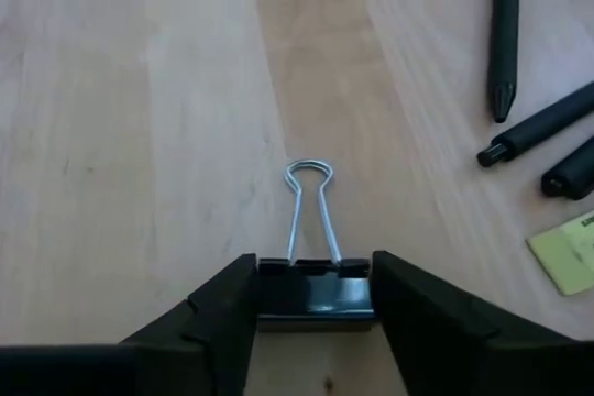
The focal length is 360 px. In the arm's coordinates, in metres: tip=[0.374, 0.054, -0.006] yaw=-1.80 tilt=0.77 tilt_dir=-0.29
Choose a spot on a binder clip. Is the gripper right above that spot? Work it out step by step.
Binder clip: pixel (315, 288)
Where the gripper would land: (311, 263)
Offset right in the picture: about -0.001 m
Offset up in the picture: about -0.009 m
Picture right, in the arm's axes = (cos(yaw), sin(yaw)) = (cos(-1.80), sin(-1.80)) = (-0.227, -0.974)
Picture up, in the arm's axes = (-sin(yaw), cos(yaw)) = (0.974, -0.227)
Move = offset right * picture right + offset up * picture up = -0.001 * (-0.227, -0.974) + (-0.009) * (0.974, -0.227) = (-0.009, 0.003) m
New position = tip + move = (0.374, 0.054) + (-0.009, 0.003) = (0.365, 0.057) m
Length of the move = sqrt((-0.009)^2 + 0.003^2) = 0.009 m
Lined up (within 0.02 m)? 0.009 < 0.02, so yes
